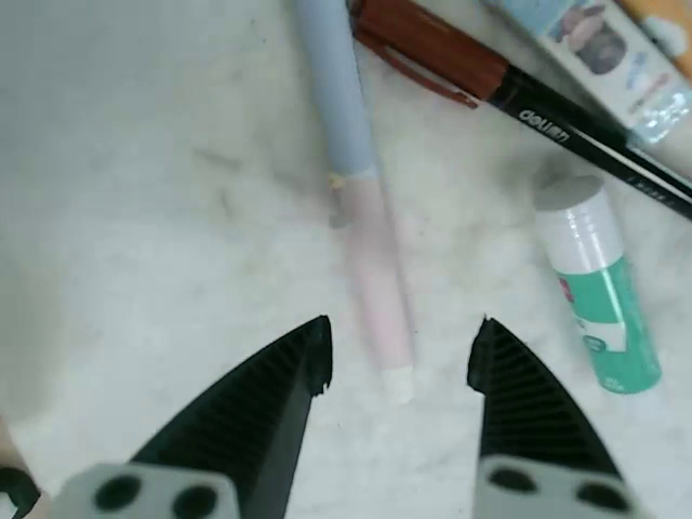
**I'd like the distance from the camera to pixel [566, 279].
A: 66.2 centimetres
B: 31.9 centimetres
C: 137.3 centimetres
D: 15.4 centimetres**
D

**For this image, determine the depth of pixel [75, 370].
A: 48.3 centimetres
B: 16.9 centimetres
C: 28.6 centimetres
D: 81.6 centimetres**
B

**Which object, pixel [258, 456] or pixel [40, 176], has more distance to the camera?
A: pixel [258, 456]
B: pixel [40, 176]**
B

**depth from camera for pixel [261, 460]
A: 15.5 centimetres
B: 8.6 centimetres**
B

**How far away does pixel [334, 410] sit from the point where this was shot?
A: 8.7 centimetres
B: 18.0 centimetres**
B

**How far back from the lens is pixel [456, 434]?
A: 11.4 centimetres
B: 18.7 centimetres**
B

